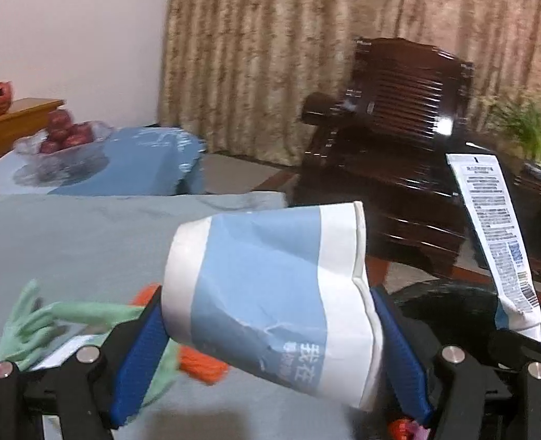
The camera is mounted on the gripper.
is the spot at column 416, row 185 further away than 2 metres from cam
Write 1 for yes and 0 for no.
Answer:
0
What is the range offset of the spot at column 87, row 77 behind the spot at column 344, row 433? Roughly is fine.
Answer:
about 1.5 metres
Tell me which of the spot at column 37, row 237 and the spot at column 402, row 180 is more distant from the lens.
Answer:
the spot at column 402, row 180
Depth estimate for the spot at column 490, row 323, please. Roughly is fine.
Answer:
about 0.4 metres
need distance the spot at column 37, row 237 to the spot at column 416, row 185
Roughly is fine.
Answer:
about 1.3 metres
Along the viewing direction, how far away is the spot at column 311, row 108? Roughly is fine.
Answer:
about 1.3 metres
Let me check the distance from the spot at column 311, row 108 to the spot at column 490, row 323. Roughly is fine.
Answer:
about 1.1 metres
